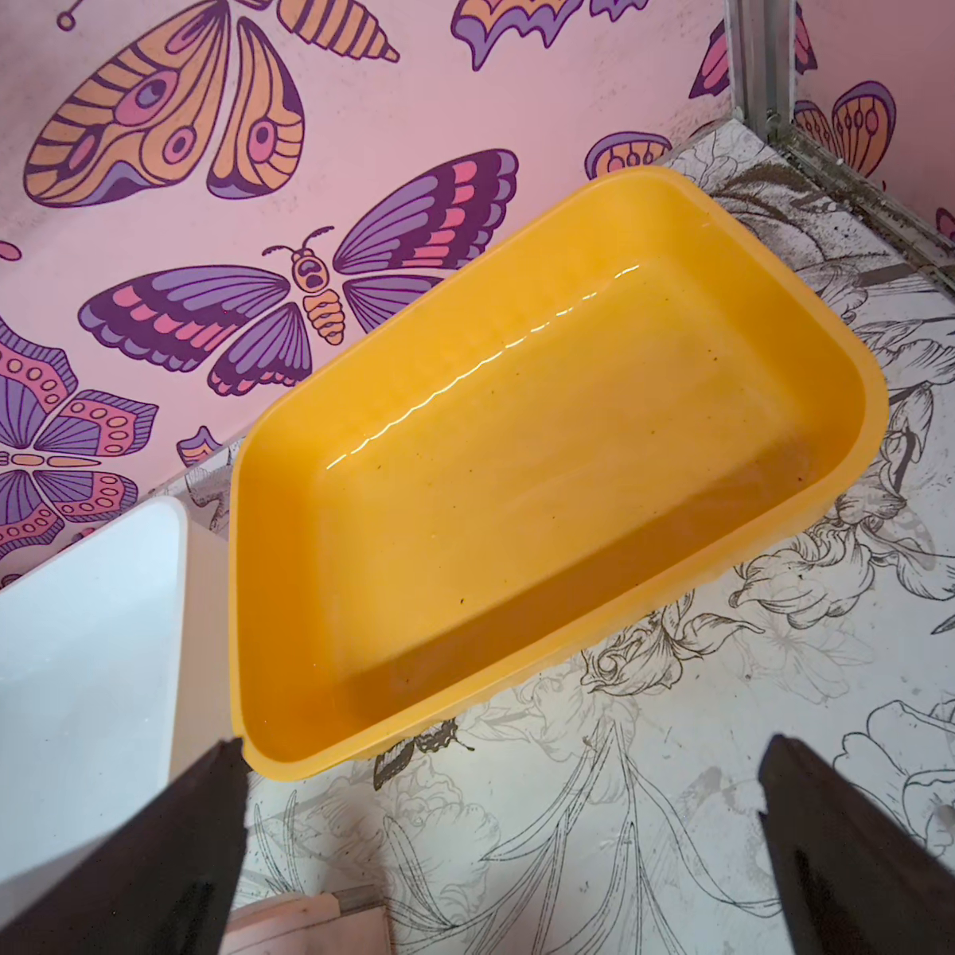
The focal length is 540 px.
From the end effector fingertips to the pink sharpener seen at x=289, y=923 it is 20 centimetres.
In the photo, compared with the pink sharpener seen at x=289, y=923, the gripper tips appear higher.
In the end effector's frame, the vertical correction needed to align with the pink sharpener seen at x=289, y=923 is 17 centimetres down.
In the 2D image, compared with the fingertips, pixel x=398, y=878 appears lower.
